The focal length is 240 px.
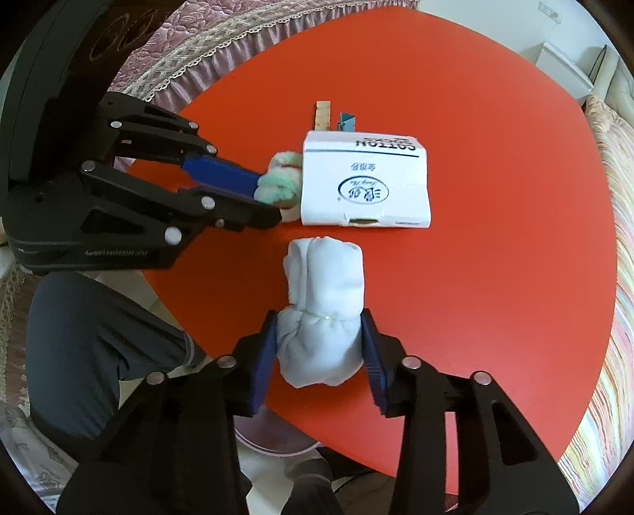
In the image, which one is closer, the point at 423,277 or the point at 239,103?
the point at 423,277

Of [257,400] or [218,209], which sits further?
[218,209]

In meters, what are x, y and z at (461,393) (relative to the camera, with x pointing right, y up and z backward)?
(0.050, -0.047, -0.064)

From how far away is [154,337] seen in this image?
0.321 meters

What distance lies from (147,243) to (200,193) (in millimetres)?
35

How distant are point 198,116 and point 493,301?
1.008 feet

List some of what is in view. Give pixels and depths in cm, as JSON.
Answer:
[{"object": "box", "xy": [364, 186], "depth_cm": 11.6}, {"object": "pink bin", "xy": [273, 443], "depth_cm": 35.2}]

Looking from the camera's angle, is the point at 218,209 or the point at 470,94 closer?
the point at 218,209

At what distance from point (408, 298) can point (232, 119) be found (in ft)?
0.699

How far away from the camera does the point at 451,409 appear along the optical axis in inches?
2.48

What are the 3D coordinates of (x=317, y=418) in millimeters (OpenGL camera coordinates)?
(1, -90, -114)

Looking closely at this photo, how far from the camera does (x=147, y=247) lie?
74 mm

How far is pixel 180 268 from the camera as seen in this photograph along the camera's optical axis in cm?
15.1

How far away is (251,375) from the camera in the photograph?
7.3cm

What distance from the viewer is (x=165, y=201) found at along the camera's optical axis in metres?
0.080

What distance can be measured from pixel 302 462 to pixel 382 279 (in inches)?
20.84

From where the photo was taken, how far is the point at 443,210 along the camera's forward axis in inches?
5.76

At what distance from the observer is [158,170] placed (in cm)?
18.5
